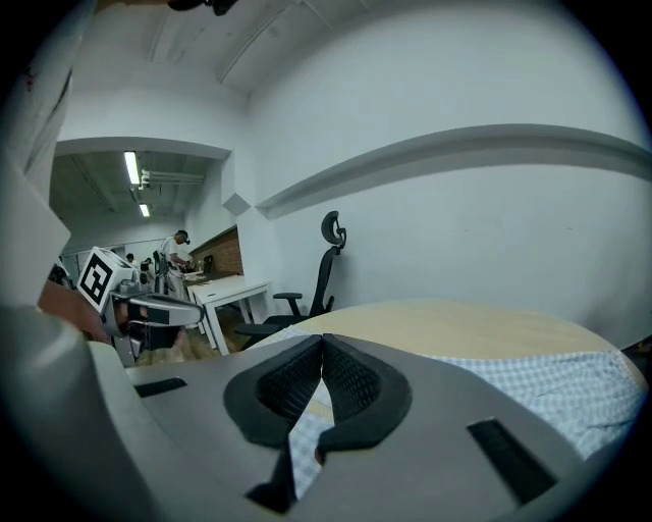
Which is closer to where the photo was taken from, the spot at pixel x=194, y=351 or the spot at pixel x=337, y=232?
The spot at pixel x=337, y=232.

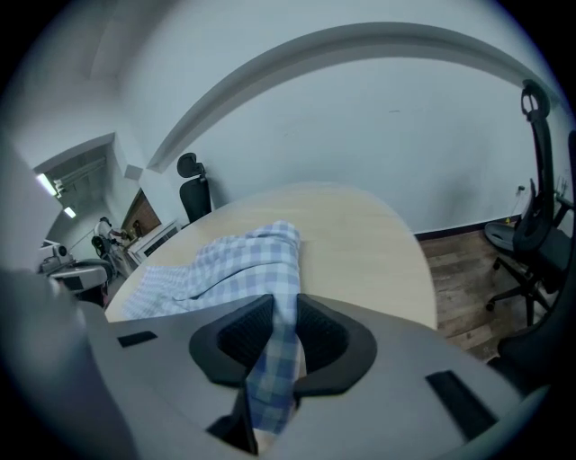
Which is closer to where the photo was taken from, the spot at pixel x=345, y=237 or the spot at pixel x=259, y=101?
The spot at pixel x=345, y=237.

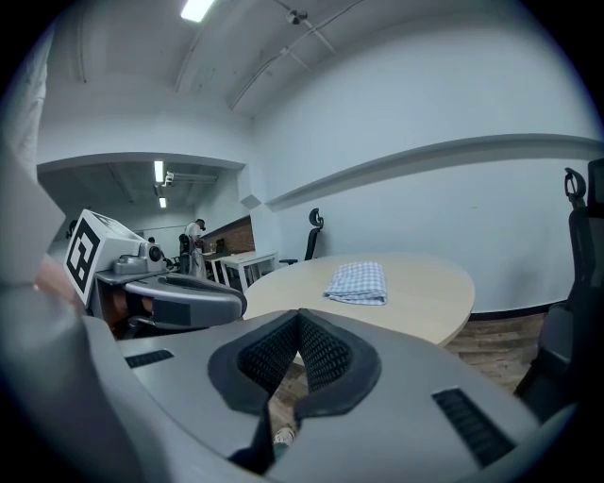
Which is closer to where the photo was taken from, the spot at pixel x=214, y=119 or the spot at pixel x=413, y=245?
The spot at pixel x=413, y=245.

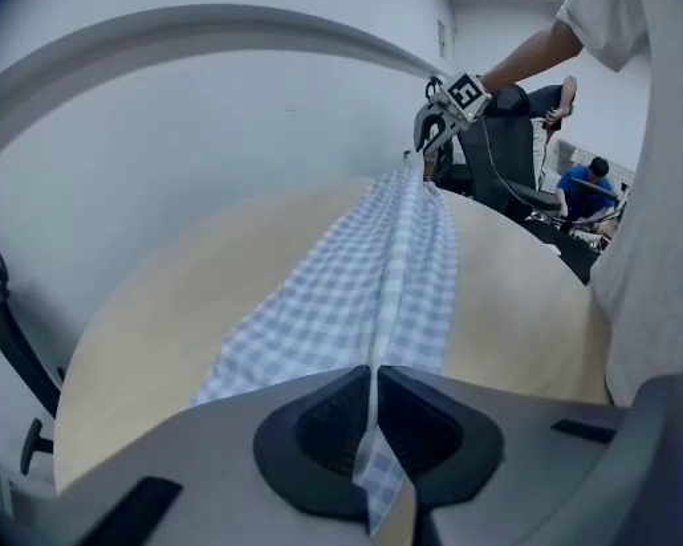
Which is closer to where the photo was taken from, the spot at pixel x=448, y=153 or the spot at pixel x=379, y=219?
The spot at pixel x=379, y=219.

